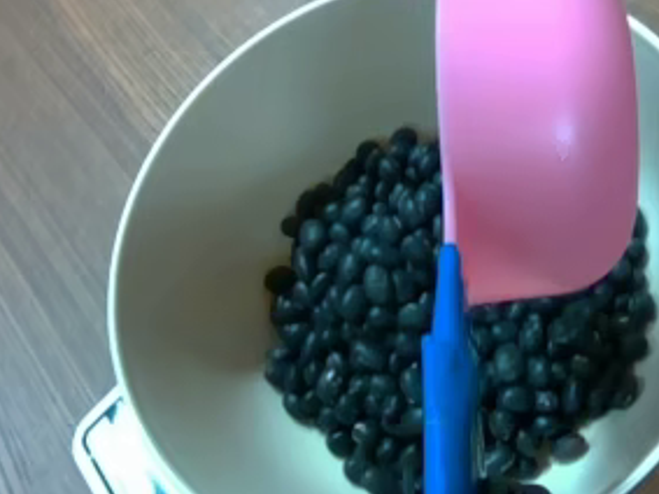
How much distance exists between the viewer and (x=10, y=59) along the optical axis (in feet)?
1.442

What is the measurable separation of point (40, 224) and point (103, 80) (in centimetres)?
8.1

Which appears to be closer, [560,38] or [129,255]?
[560,38]

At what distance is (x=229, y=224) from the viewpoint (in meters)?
0.253

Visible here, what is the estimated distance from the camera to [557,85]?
0.391ft

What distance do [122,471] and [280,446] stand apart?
0.093m

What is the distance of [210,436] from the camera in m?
0.213

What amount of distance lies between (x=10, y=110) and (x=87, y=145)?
58mm

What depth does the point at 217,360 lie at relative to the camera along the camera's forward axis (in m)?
0.238

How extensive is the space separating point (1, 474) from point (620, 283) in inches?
10.33

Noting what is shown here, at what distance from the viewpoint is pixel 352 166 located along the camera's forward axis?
10.45 inches

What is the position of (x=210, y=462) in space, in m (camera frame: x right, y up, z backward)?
(-0.029, -0.055, -0.203)

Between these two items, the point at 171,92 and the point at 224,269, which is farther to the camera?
the point at 171,92

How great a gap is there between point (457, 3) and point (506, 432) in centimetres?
12.8

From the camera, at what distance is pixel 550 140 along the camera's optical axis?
0.120 m

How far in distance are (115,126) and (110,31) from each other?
6.2 cm

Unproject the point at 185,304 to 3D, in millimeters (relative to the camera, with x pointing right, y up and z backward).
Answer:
(-41, -17, -236)

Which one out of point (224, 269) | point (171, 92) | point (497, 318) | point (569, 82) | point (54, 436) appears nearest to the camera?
point (569, 82)

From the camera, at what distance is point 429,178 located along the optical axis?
24.7cm

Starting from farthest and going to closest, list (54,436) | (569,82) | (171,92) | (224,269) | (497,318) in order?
(171,92) → (54,436) → (224,269) → (497,318) → (569,82)

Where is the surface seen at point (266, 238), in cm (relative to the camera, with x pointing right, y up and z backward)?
(-2.0, 0.3, -26.2)

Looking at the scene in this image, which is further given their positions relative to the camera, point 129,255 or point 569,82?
point 129,255

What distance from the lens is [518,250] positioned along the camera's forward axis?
0.420ft
